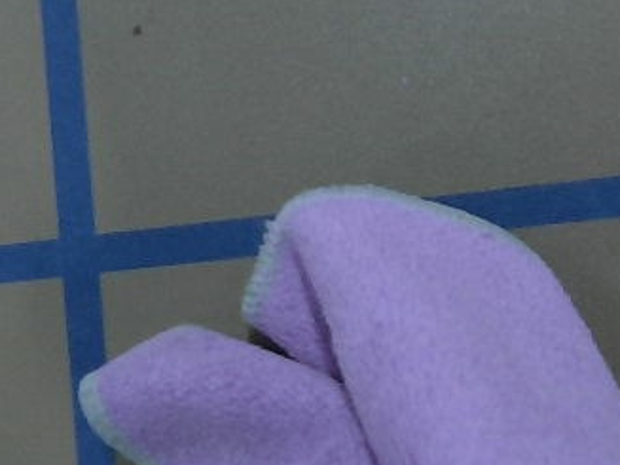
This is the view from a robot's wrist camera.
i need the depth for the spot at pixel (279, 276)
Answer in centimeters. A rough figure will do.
20
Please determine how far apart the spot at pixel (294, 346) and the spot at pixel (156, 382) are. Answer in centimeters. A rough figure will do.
3
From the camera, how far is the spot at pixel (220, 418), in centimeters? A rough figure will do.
19
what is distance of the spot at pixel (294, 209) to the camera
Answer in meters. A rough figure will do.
0.20
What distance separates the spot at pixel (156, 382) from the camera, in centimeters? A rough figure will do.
20
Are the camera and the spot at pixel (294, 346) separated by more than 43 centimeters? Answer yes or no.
no
